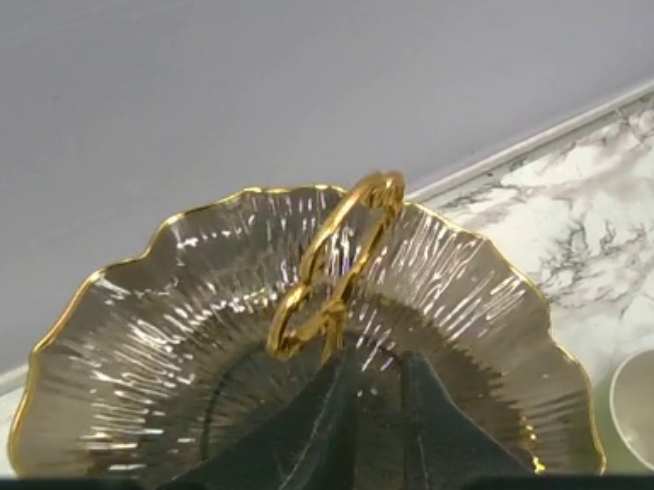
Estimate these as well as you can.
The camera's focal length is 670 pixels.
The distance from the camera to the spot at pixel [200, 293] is 212 millimeters.
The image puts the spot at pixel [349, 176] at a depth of 512 millimeters.
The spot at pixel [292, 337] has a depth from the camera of 205 millimeters.
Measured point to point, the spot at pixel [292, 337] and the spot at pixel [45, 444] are 72 millimeters apart.
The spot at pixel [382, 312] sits 221 millimeters from the camera.
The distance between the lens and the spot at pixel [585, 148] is 593 millimeters.
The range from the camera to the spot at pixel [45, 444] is 183 millimeters.
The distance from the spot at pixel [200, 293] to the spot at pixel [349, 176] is 313 millimeters.
